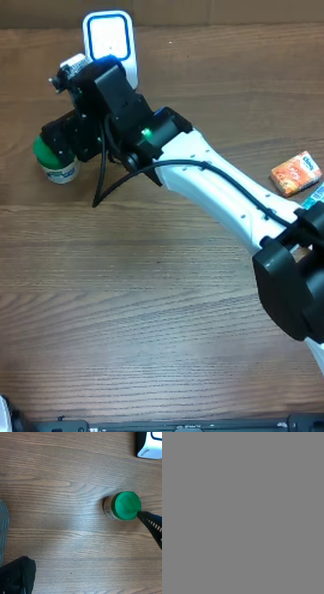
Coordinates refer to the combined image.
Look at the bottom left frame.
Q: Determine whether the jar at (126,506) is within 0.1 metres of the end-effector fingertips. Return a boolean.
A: false
